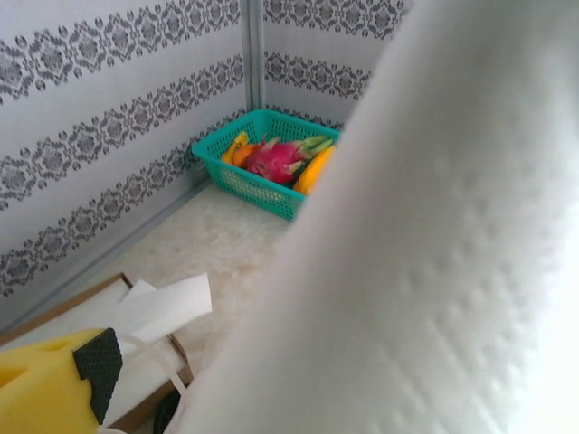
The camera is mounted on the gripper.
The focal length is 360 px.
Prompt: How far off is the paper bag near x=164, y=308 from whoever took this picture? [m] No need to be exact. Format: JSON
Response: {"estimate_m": 0.50}

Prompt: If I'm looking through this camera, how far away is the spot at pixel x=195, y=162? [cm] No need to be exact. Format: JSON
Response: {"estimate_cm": 84}

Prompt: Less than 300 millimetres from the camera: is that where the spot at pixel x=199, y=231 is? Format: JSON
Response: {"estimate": false}

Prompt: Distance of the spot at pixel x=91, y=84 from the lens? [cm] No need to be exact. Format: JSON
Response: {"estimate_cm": 56}

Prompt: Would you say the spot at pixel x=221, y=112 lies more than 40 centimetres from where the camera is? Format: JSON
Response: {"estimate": true}

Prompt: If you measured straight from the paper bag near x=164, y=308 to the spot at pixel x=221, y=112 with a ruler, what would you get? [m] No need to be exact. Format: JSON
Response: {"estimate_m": 0.53}

